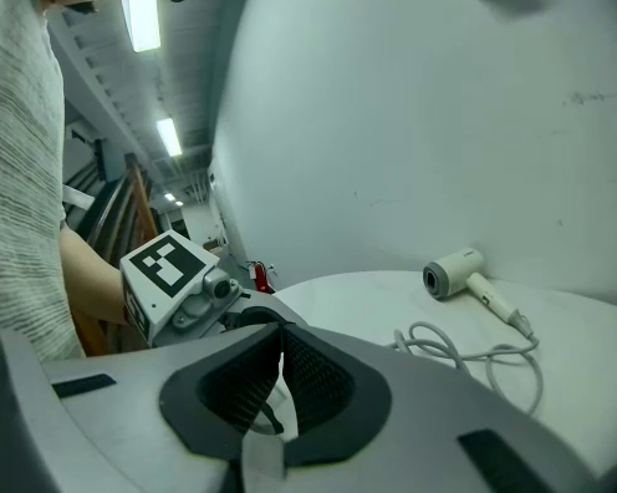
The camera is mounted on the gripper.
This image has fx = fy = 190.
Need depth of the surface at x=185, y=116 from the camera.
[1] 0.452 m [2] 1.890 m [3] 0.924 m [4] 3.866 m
2
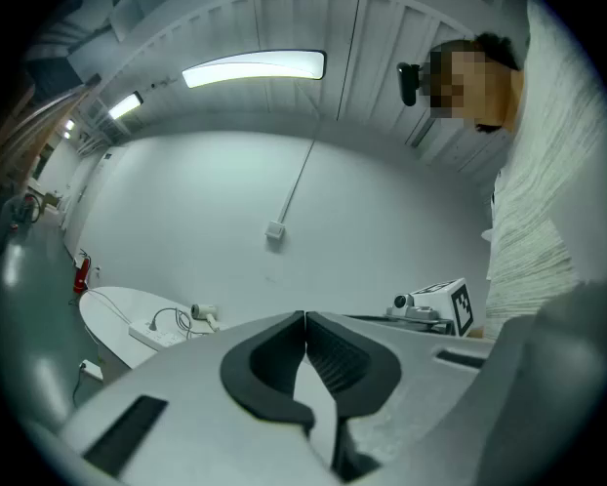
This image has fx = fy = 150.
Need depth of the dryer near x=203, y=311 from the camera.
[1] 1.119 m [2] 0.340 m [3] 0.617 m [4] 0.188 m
3
